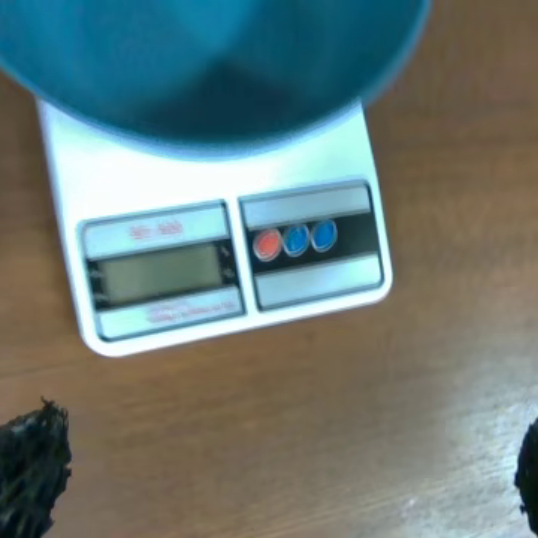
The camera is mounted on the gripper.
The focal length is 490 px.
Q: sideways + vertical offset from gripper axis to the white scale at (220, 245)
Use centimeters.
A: Shift 3.9 cm left and 2.0 cm down.
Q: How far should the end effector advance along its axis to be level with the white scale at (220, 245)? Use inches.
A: 5.6 in more.
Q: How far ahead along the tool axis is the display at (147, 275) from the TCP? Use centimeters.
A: That'd be 13.0 cm.
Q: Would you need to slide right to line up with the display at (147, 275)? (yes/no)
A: No.
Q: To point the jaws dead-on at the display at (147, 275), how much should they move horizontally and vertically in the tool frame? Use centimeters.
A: It's 7.2 cm left and 2.9 cm down.
